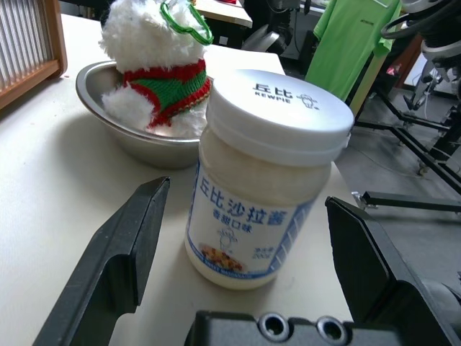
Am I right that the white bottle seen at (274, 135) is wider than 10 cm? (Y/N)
N
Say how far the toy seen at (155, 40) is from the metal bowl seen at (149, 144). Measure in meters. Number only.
0.076
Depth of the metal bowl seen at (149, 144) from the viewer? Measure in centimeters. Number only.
20.5
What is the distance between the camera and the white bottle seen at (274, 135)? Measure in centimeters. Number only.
10.5
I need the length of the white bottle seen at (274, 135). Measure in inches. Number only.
4.6
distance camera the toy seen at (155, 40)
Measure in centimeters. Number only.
20.4
